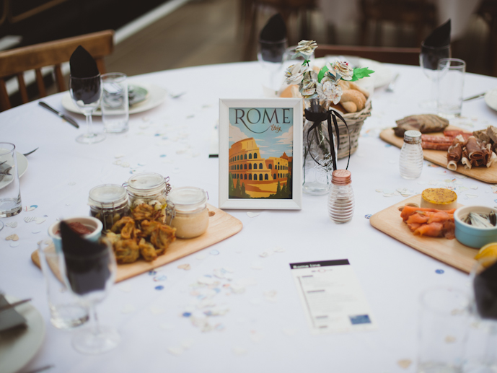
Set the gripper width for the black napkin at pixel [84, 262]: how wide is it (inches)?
2.5 in
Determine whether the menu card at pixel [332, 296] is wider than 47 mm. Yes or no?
yes
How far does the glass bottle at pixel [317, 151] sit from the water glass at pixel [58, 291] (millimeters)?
585 mm
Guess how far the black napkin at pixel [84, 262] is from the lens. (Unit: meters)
0.992 m
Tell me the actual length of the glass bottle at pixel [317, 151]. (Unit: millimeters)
189 mm
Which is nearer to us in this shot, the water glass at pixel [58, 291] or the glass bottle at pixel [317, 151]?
the water glass
